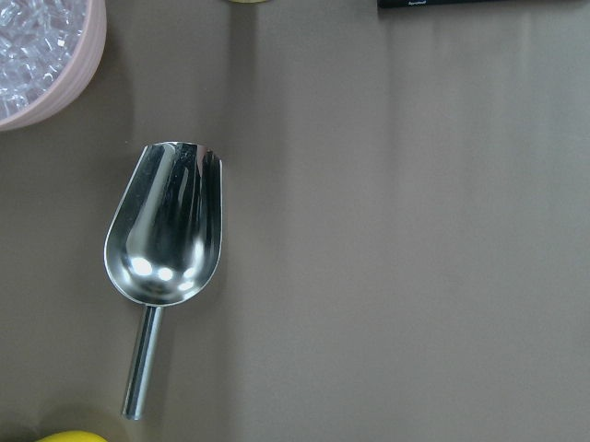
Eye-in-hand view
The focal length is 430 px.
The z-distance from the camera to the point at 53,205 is 15.7in.
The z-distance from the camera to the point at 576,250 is 15.9in.
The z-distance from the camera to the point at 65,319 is 15.9in.
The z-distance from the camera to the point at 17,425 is 16.0in.
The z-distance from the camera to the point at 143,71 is 15.6in.
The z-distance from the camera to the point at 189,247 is 14.6in.
